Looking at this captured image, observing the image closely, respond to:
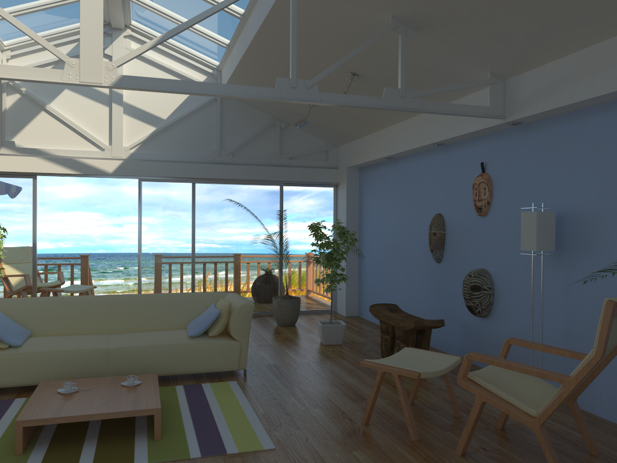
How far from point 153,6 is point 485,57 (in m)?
4.15

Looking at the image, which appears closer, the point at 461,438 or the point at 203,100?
the point at 461,438

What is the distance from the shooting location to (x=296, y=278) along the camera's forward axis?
8.11 metres

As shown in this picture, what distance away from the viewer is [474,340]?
518 cm

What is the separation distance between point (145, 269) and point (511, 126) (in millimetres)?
5088

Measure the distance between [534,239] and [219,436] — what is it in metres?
2.66

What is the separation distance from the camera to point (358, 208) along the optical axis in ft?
26.1

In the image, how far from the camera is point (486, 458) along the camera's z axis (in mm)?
3066

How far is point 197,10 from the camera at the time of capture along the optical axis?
6088 millimetres

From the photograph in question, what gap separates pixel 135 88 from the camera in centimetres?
355

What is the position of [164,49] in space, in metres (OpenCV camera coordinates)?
(-2.00, -2.53, 7.42)

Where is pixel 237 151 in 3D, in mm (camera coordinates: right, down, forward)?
(-1033, -1165, 7799)

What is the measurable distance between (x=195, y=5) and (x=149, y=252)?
3313 mm

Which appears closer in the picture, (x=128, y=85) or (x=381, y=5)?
(x=128, y=85)

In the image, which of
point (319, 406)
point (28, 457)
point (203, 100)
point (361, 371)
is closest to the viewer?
point (28, 457)

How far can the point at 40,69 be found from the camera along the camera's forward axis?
3.40 m

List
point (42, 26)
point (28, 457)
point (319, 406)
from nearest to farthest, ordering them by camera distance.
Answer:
point (28, 457) < point (319, 406) < point (42, 26)

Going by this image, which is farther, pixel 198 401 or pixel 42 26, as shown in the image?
pixel 42 26

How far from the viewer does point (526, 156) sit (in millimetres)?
4491

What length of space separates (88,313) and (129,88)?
2312 mm

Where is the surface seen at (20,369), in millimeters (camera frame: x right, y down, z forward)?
(-2221, 1061, 4117)

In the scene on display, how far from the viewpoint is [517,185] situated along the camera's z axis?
4.59 metres

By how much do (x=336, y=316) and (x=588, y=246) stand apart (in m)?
4.47
